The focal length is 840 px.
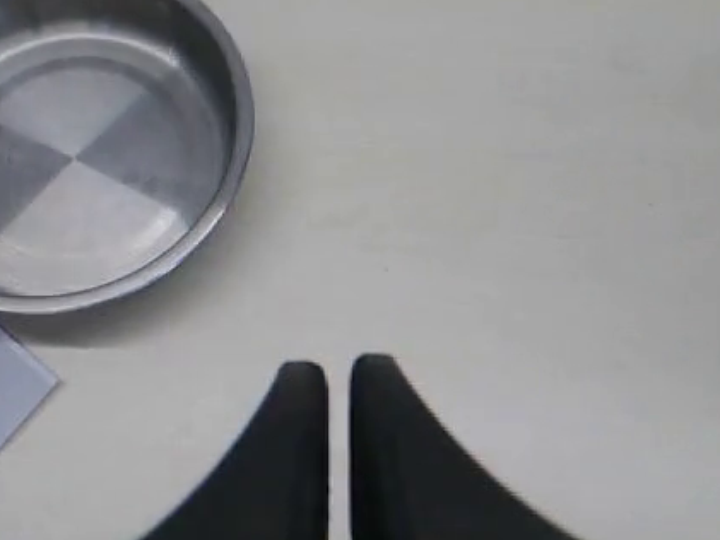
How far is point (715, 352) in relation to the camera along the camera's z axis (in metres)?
0.404

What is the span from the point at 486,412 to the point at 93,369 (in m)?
0.177

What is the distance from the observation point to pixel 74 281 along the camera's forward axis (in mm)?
386

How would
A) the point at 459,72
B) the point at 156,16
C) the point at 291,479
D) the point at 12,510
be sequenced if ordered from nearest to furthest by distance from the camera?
the point at 291,479, the point at 12,510, the point at 156,16, the point at 459,72

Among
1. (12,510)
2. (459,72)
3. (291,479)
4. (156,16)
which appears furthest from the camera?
(459,72)

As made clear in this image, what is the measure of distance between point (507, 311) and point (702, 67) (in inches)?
6.87

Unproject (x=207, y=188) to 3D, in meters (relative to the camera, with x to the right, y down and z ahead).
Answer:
(-0.074, -0.039, 0.404)

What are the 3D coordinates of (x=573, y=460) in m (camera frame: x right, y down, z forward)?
(0.093, 0.083, 0.382)

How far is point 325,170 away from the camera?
1.363ft

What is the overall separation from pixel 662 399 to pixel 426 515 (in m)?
0.346

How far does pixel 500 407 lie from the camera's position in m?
0.386

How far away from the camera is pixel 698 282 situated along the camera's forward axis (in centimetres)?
41.4

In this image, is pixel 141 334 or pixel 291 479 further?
pixel 141 334

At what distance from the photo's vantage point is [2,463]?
14.17 inches

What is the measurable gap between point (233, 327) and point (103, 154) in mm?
109

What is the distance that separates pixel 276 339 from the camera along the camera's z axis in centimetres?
38.7

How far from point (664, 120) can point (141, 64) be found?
10.57 inches

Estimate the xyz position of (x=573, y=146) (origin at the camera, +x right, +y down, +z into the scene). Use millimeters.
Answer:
(107, -63, 431)

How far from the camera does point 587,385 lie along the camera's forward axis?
0.393 meters

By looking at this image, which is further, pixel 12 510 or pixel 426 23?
pixel 426 23

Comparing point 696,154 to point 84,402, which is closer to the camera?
point 84,402

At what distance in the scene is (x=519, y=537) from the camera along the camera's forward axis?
72 mm

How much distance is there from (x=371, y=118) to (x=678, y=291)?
168mm
